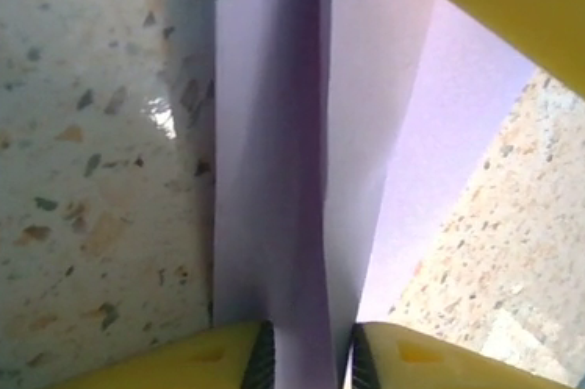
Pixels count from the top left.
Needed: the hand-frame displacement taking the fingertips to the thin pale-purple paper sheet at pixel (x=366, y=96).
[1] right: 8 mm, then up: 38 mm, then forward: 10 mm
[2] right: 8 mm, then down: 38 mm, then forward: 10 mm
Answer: 1
